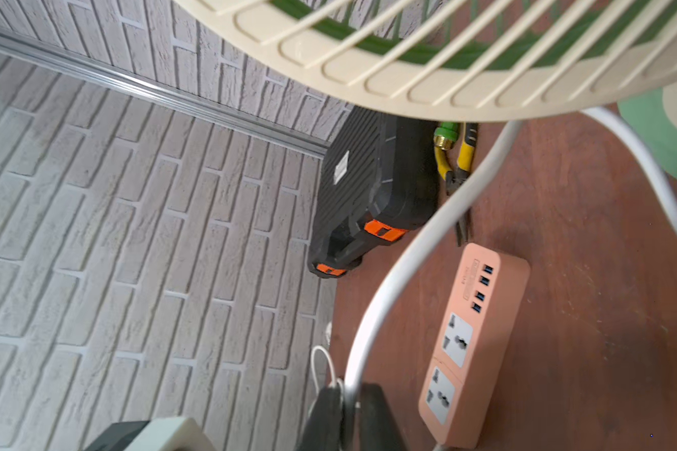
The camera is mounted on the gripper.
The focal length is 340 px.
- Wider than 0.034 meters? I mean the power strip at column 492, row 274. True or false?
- true
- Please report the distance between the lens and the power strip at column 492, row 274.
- I'd say 27.6 centimeters.
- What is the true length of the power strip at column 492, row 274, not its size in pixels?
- Around 15.8 centimeters, longest side.
